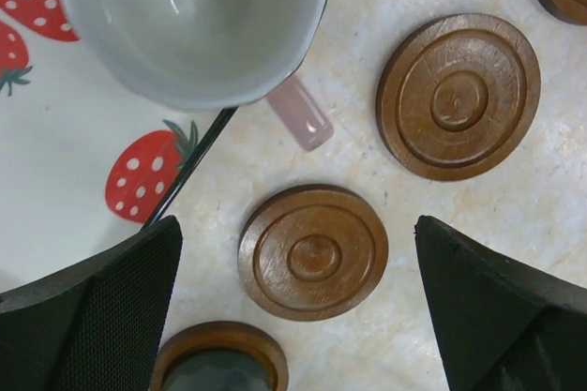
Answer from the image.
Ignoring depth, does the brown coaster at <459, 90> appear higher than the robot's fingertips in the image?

yes

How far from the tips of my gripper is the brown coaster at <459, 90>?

17.2 centimeters

